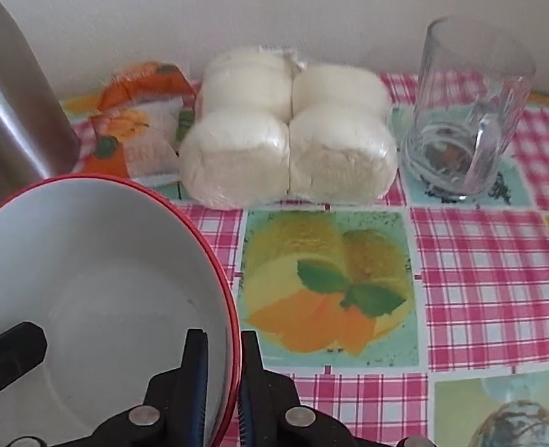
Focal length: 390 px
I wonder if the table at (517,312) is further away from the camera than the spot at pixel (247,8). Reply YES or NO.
NO

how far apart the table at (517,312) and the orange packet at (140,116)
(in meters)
about 0.322 meters

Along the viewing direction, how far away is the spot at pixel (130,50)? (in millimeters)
about 398 millimeters

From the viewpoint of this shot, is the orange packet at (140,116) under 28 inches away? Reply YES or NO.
YES

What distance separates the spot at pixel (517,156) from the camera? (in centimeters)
about 30.6 centimeters

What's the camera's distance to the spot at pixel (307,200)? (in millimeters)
about 285 millimeters

